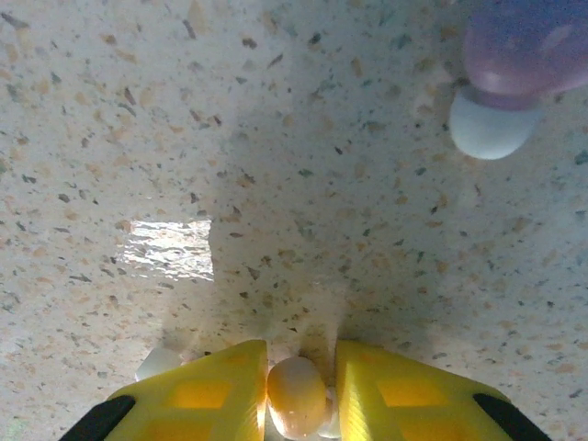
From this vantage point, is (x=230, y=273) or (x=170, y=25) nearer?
(x=170, y=25)

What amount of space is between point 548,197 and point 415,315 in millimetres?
36

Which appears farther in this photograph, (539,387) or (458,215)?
(539,387)

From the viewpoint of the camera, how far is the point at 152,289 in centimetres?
8.8

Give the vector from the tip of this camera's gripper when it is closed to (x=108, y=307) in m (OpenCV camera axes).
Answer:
(-0.050, -0.013, 0.000)

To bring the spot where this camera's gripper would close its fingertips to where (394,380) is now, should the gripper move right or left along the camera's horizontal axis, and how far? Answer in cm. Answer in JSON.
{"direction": "right", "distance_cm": 1.8}

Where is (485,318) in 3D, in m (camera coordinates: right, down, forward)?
(0.043, 0.021, 0.081)

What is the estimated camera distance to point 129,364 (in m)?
0.10

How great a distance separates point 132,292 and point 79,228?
20mm

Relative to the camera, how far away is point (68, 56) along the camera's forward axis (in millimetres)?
62

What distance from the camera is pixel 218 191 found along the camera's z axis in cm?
7.2

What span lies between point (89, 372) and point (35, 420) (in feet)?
0.14

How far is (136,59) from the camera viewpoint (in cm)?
6.1

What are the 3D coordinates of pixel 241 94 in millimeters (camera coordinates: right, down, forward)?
(-9, -23, 62)

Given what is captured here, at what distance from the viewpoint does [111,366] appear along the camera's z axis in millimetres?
106

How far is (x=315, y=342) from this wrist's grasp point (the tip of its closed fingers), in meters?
0.006

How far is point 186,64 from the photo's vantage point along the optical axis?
0.199 ft

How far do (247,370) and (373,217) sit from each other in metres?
0.04

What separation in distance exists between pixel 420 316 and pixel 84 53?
85mm

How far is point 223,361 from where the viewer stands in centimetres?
7.7

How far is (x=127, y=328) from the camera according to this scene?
96mm

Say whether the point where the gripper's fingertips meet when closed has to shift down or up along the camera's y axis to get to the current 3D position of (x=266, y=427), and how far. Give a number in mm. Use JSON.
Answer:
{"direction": "down", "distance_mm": 29}

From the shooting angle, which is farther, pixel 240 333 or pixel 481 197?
pixel 240 333

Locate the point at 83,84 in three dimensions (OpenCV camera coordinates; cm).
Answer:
(-3.8, -2.5, 6.4)
